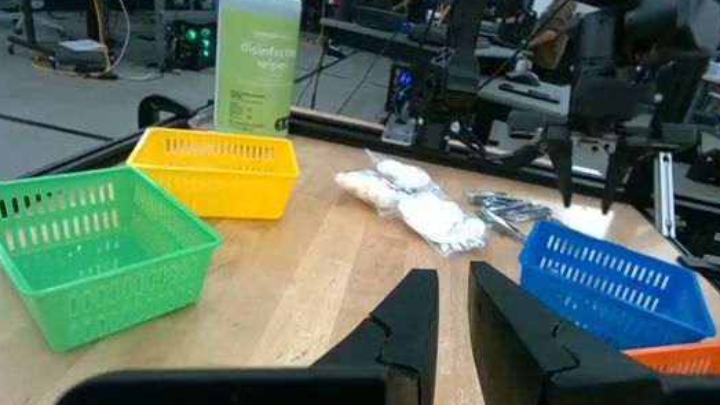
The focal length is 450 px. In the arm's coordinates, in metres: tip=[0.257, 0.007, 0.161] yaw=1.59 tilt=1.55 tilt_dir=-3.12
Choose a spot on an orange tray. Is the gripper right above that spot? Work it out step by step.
Orange tray: at (706, 358)
Going straight down, the gripper lands: below the picture
Offset right in the picture ≈ 0.229 m
Offset up in the picture ≈ 0.161 m
Picture right, in the arm's axes = (cos(yaw), sin(yaw)) = (cos(1.59), sin(1.59)) = (-0.019, 1.000)
Picture up, in the arm's axes = (-sin(yaw), cos(yaw)) = (-1.000, -0.019)
Move = offset right × picture right + offset up × picture up = 0.229 × (-0.019, 1.000) + 0.161 × (-1.000, -0.019) = (-0.165, 0.226) m
New position = tip + move = (0.257, 0.007) + (-0.165, 0.226) = (0.092, 0.233) m
Length of the move = √((-0.165)² + 0.226²) = 0.280 m
Lined up (within 0.02 m)? 0.280 ≥ 0.02, so no
